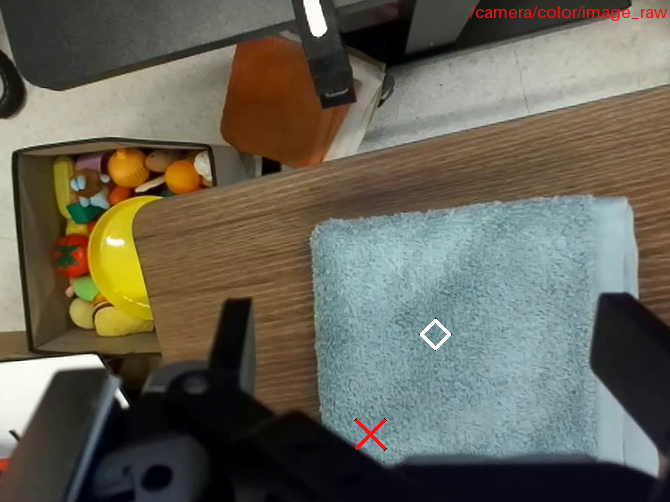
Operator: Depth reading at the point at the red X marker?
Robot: approximately 12.5 inches
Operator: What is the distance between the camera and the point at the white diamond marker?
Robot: approximately 12.1 inches
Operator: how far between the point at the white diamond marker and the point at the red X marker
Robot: approximately 2.4 inches
